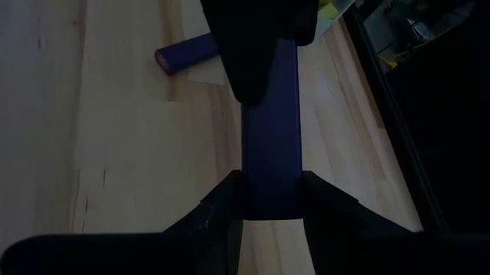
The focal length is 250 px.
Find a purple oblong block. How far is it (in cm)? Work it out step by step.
Position in the image: (271, 124)
Edge pixels: (242, 129), (300, 129)
Apparent size = 300 - 242 = 58 px
Physical size ≈ 2.3 cm
Distance = focal length × physical size / apparent size = 250 × 2.3 / 58 = 9.9 cm
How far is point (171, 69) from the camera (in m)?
0.24
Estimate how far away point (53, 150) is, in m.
0.18
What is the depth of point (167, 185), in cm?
20.7
